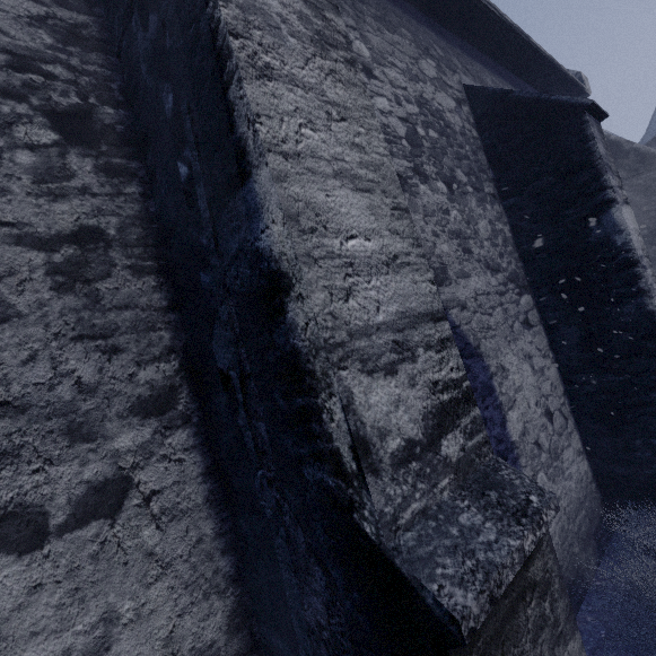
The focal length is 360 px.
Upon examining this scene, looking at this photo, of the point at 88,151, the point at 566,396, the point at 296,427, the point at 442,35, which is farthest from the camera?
the point at 442,35

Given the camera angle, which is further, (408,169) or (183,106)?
(408,169)

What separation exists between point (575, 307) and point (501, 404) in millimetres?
1770

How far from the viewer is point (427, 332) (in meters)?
1.27

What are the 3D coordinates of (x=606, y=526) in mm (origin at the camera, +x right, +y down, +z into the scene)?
(3268, 2327, 4166)

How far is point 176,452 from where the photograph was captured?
1653mm

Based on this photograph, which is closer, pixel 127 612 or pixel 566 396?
pixel 127 612

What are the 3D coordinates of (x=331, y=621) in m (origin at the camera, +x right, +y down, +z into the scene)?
(0.01, 0.95, 1.18)

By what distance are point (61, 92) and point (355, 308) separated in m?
1.83

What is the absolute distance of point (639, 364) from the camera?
3830 millimetres

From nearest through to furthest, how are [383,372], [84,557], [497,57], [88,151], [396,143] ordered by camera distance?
[383,372] → [84,557] → [88,151] → [396,143] → [497,57]

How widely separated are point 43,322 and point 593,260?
193 inches

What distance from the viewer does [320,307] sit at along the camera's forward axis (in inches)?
39.9

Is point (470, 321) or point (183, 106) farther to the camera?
point (470, 321)

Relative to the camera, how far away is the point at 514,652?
950 mm

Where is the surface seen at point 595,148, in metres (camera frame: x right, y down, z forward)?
(2.90, -1.94, 3.84)

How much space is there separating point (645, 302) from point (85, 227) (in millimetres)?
4884

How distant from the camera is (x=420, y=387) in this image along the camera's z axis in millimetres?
1165

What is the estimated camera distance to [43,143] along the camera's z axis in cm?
164

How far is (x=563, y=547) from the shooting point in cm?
348

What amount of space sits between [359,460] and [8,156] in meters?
1.88

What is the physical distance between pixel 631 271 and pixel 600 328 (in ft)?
2.21

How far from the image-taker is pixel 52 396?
1.44 meters
